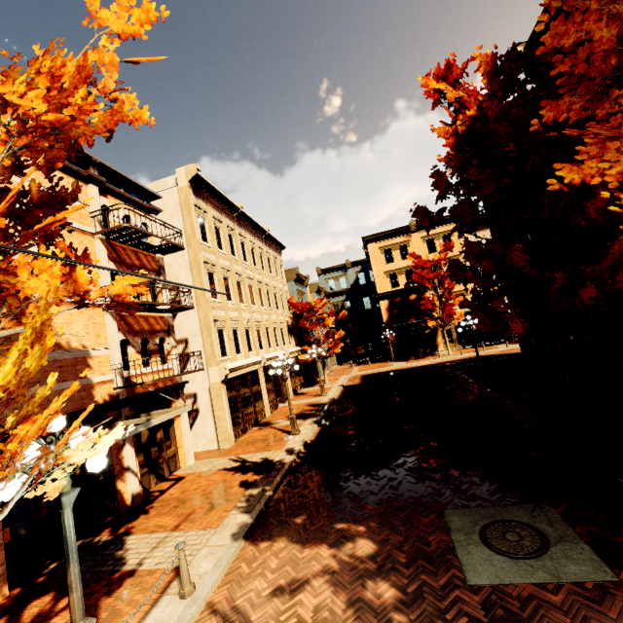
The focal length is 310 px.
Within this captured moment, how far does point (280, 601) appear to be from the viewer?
5254 mm

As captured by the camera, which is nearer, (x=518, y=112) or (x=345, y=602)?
(x=345, y=602)

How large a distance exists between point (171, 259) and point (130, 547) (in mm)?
11798

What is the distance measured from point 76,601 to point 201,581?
91.1 inches

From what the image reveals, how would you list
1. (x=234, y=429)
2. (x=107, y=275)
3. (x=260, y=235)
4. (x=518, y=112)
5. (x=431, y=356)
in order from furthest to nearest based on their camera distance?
(x=431, y=356), (x=260, y=235), (x=234, y=429), (x=107, y=275), (x=518, y=112)

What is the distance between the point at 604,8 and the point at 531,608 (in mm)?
7424

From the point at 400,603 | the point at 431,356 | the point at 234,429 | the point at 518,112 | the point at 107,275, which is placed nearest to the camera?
the point at 400,603

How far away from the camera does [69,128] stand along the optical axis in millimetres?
3260

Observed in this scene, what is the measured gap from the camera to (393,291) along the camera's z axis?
36.2 m

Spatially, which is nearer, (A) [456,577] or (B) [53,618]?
(A) [456,577]

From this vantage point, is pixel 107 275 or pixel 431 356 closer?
pixel 107 275

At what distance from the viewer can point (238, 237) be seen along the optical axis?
20375mm

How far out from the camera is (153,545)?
7.43 m

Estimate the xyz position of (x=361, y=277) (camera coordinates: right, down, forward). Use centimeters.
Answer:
(792, -530, 4919)

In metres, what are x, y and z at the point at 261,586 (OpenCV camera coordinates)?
(-0.91, 5.00, 5.66)

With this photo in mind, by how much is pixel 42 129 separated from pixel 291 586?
761cm

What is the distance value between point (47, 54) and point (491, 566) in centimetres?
969

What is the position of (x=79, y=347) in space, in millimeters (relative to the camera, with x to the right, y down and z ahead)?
(-6999, 1071, 9391)

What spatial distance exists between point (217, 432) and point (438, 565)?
36.6 ft

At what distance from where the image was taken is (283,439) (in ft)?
45.6

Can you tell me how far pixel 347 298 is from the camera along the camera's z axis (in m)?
49.4

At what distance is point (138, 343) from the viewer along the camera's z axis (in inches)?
459

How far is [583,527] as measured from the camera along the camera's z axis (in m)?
5.56
